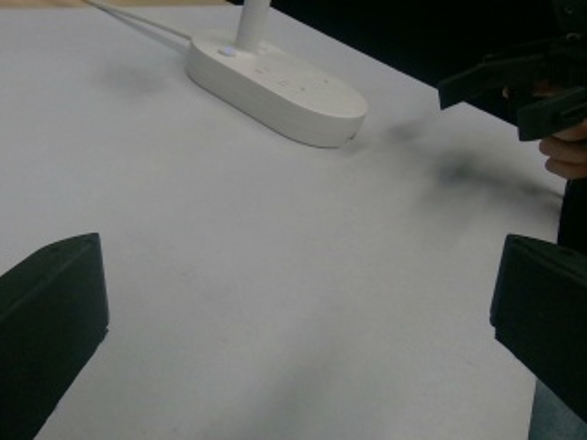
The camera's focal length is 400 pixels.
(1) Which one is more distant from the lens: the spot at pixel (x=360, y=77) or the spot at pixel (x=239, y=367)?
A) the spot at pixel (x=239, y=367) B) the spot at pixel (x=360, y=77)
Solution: B) the spot at pixel (x=360, y=77)
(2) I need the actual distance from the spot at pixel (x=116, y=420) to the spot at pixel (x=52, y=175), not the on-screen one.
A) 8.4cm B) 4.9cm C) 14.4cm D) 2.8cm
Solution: C) 14.4cm
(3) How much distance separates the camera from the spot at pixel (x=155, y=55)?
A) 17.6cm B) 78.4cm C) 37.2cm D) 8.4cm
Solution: C) 37.2cm
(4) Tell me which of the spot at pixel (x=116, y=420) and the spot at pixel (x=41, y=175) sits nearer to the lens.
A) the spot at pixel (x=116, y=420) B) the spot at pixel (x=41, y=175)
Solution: A) the spot at pixel (x=116, y=420)
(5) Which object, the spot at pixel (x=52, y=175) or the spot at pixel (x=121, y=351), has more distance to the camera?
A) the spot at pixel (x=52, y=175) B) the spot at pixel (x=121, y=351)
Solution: A) the spot at pixel (x=52, y=175)
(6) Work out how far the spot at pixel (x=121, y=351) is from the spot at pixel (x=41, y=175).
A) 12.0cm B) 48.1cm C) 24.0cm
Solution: A) 12.0cm
